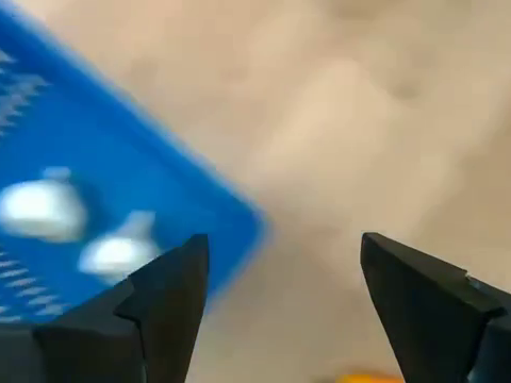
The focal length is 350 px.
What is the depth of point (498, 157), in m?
0.195
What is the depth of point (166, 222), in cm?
18.9
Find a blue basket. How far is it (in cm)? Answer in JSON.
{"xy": [14, 115], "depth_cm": 18.3}
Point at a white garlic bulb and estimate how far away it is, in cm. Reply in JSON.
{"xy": [38, 207], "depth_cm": 16.3}
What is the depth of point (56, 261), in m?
0.185
